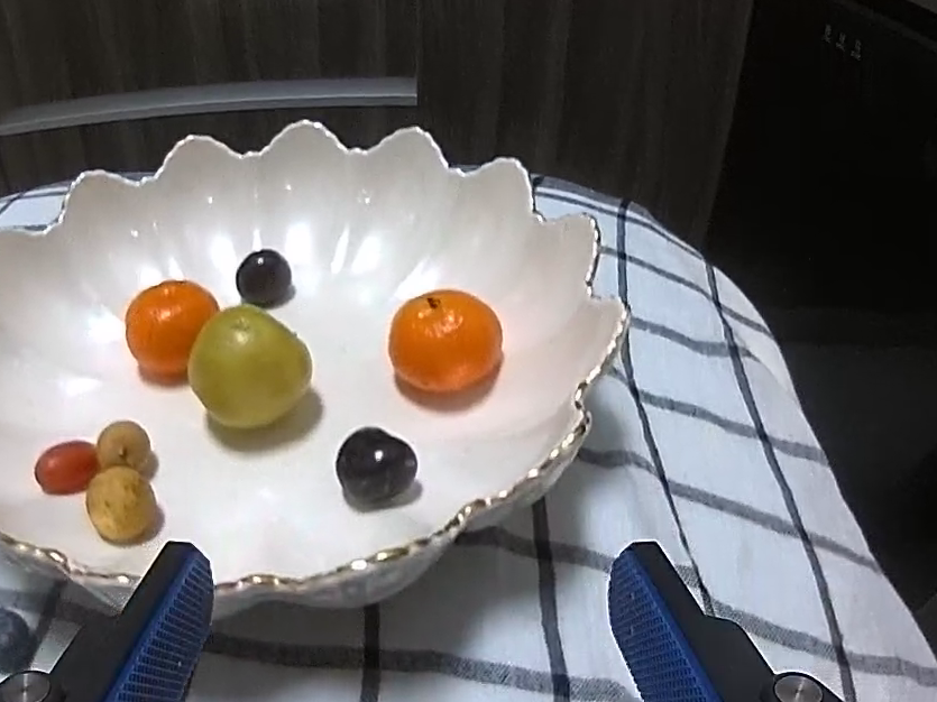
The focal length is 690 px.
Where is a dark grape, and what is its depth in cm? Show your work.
Pixel: (378, 462)
Opposite edges: (336, 467), (416, 467)
Span in pixels = 416 - 336 = 80 px
Physical span ≈ 2.8 cm
Distance = focal length * physical span / span in pixels = 690 * 2.8 / 80 = 24.1 cm
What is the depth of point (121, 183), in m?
0.334
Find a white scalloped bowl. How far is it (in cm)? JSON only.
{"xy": [29, 361], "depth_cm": 28.0}
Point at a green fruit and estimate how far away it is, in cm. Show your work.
Pixel: (247, 361)
Opposite edges: (201, 330), (290, 408)
Span in pixels = sqrt((290 - 201)^2 + (408 - 330)^2) = 118 px
Physical span ≈ 4.5 cm
Distance = focal length * physical span / span in pixels = 690 * 4.5 / 118 = 26.3 cm
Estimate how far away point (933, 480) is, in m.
0.445
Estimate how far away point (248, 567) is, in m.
0.222
